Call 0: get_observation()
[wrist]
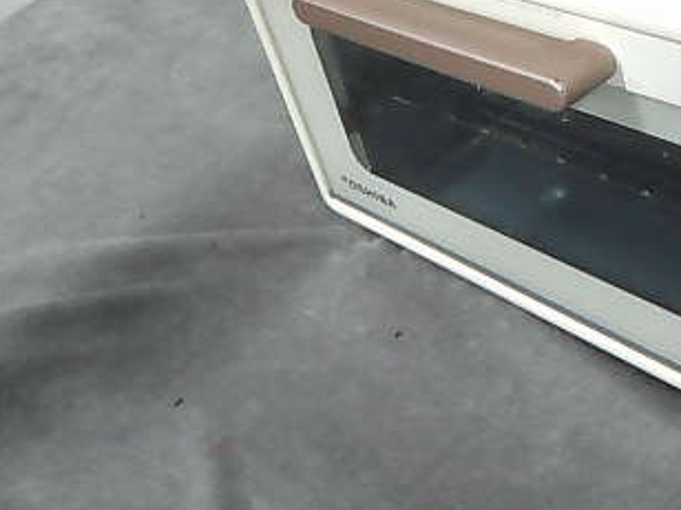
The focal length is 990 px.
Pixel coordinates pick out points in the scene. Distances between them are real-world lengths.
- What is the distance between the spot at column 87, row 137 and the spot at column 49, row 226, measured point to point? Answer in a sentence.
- Between the spot at column 87, row 137 and the spot at column 49, row 226, the distance is 0.095 metres.
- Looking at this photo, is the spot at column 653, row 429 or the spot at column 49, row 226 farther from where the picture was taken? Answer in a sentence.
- Seen from the camera, of the spot at column 653, row 429 and the spot at column 49, row 226 the further one is the spot at column 49, row 226.
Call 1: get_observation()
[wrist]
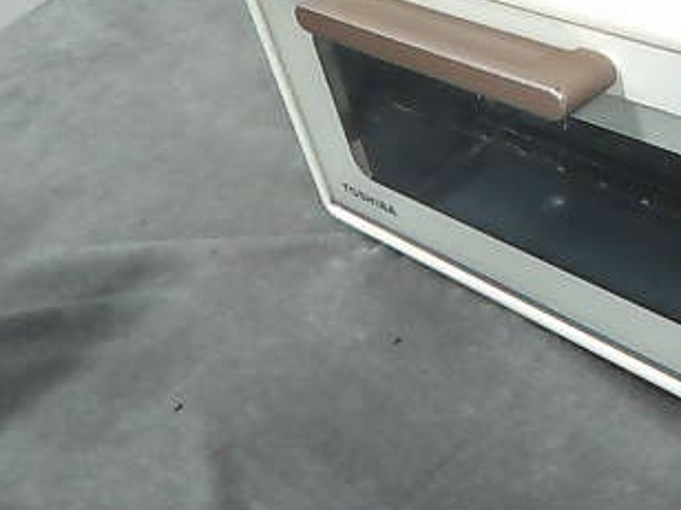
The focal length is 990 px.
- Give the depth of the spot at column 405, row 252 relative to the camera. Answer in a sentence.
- Along the camera's viewing axis, the spot at column 405, row 252 is 0.558 metres out.
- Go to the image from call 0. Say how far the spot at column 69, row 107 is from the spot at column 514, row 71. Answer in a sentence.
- distance from the spot at column 69, row 107 to the spot at column 514, row 71 is roughly 0.522 metres
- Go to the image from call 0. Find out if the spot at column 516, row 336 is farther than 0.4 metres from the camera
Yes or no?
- Yes.
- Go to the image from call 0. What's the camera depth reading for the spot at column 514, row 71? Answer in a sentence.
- The spot at column 514, row 71 lies at roughly 0.335 metres from the camera.
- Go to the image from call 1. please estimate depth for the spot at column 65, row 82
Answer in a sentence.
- The photo places the spot at column 65, row 82 at a depth of 0.825 metres.
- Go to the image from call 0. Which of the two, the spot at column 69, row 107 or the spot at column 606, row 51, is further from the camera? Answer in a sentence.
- Of the spot at column 69, row 107 and the spot at column 606, row 51, the more remote from the camera is the spot at column 69, row 107.
